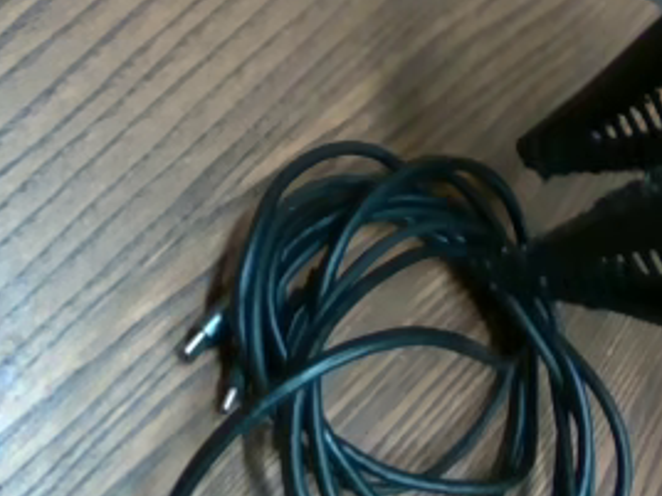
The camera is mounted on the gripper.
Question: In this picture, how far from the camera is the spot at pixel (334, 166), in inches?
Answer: Somewhere near 10.6 in.

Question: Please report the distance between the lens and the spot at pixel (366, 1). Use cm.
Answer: The camera is 29.1 cm from the spot at pixel (366, 1).

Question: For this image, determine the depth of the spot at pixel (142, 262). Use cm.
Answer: It's about 23.0 cm away.

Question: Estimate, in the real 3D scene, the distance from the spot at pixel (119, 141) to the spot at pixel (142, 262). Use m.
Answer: It's about 0.037 m.

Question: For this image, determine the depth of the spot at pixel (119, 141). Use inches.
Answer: Roughly 9.2 in from the viewpoint.

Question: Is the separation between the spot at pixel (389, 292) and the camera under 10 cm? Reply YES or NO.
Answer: NO

